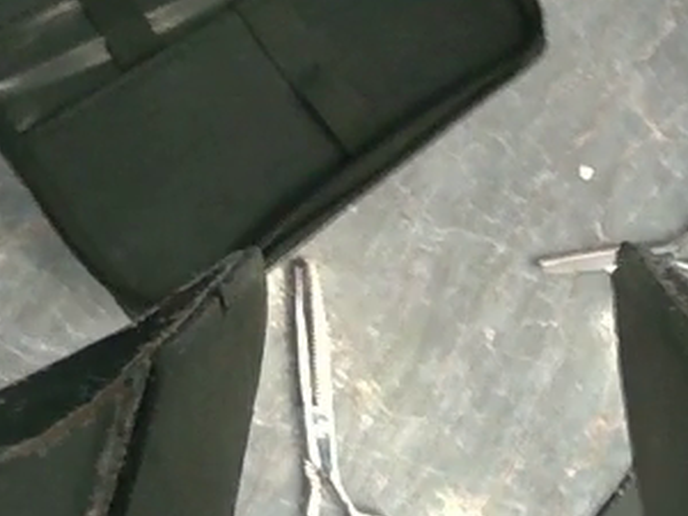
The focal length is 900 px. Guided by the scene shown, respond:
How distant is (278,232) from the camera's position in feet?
1.166

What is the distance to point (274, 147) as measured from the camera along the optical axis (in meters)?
0.361

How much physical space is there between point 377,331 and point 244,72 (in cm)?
12.8

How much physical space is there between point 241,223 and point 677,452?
28.7 cm

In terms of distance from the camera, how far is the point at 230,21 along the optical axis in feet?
1.144

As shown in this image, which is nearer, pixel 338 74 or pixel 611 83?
pixel 338 74

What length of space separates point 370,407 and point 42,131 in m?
0.181

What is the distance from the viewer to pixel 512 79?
0.390m

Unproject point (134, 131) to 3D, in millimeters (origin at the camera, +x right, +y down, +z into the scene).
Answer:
(-75, -46, 332)

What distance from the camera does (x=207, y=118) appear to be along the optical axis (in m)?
0.346

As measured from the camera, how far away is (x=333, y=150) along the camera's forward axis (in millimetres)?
373

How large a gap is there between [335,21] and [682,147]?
0.229m

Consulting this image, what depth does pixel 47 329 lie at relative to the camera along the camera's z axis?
13.36 inches

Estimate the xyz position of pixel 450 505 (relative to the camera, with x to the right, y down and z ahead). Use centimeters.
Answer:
(5.1, 11.5, 43.2)

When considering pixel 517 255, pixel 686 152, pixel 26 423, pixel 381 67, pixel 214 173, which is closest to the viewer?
pixel 26 423

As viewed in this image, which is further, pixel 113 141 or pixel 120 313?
pixel 120 313

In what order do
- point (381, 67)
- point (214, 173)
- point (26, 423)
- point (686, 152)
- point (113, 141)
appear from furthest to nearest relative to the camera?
point (686, 152) → point (381, 67) → point (214, 173) → point (113, 141) → point (26, 423)

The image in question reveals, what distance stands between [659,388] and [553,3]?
1.245 feet

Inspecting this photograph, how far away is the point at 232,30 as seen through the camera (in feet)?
1.146

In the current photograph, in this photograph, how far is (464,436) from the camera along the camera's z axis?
0.432 metres

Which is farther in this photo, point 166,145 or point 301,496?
point 301,496

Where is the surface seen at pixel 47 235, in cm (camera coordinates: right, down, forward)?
(-10.5, -0.9, 33.5)
